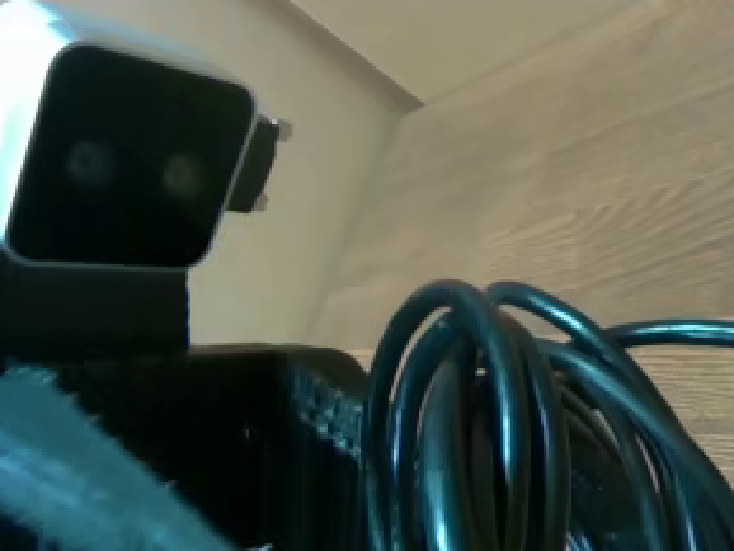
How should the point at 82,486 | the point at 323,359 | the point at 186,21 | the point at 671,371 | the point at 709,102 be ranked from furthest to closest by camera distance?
1. the point at 186,21
2. the point at 709,102
3. the point at 671,371
4. the point at 323,359
5. the point at 82,486

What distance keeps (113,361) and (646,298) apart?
48.7 centimetres

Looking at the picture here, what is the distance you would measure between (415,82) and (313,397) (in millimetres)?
982

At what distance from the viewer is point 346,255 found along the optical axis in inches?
44.24

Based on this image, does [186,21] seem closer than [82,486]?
No

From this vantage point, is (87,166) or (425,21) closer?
(87,166)

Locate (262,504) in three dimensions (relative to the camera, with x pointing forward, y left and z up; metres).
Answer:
(0.191, 0.023, -0.052)

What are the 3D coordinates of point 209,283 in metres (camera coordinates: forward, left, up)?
(1.063, 0.185, -0.011)

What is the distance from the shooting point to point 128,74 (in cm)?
16.1

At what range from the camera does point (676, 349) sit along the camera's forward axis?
53.4 centimetres

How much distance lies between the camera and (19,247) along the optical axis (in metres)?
0.164

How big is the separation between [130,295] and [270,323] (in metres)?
0.895

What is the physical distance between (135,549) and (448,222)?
2.670ft

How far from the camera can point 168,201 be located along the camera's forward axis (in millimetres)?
176

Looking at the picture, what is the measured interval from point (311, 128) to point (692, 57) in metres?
0.586

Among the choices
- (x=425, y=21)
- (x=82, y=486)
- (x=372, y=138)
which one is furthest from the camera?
(x=372, y=138)

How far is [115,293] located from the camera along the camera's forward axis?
0.191 meters

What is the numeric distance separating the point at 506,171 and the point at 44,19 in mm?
729

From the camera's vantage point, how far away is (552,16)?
89.2cm

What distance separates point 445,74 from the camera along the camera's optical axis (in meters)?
1.076

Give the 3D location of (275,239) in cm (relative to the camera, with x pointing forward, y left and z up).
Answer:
(110.6, 11.1, 4.4)

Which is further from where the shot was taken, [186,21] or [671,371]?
[186,21]

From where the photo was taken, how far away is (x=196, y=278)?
1.057 metres
